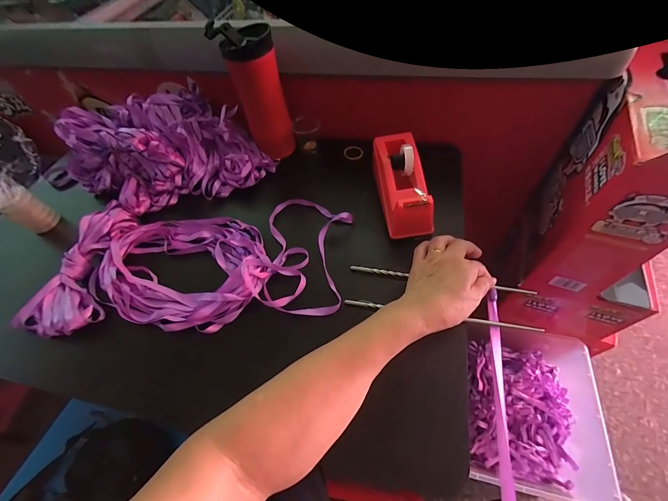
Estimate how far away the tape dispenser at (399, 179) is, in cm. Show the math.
Opposite edges: (391, 134), (415, 237)
Physical span ≈ 15.0 cm
Apparent span = √((415 - 391)² + (237 - 134)²) = 106 px
Focal length ≈ 300 px
Distance = focal length × physical span / apparent span = 300 × 15.0 / 106 = 42.5 cm
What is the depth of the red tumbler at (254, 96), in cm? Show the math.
Opposite edges: (226, 22), (289, 155)
Physical span ≈ 23.5 cm
Apparent span = √((289 - 226)² + (155 - 22)²) = 147 px
Distance = focal length × physical span / apparent span = 300 × 23.5 / 147 = 48.0 cm
